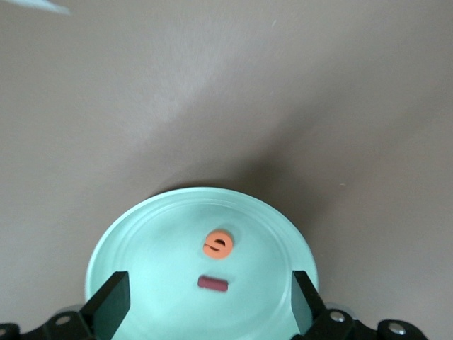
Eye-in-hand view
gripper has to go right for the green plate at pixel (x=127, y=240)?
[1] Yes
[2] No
2
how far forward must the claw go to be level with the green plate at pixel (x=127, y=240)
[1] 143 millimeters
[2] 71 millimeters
2
